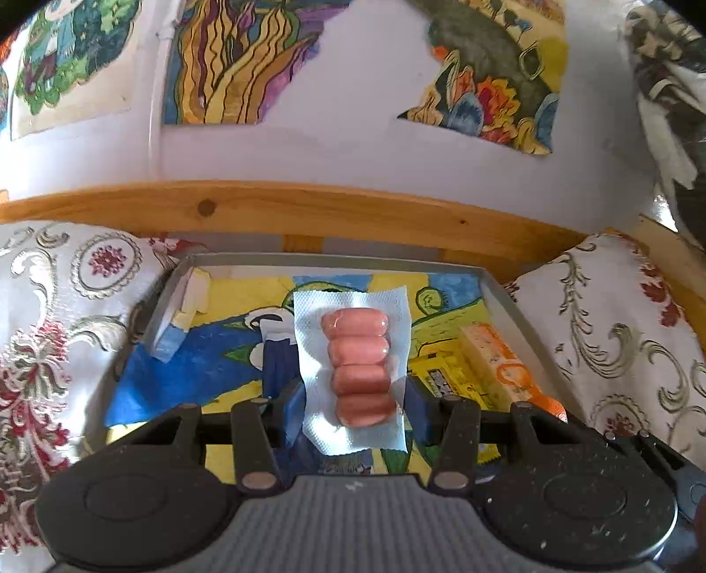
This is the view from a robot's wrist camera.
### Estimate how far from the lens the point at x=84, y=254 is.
The camera is 21.2 cm from the point at x=84, y=254.

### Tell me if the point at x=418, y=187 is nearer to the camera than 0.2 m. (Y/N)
N

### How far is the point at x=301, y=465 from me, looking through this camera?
I'd estimate 18.0 cm.

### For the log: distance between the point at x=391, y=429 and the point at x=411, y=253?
They're about 25.4 cm apart.

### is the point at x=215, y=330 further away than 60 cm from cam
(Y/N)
N

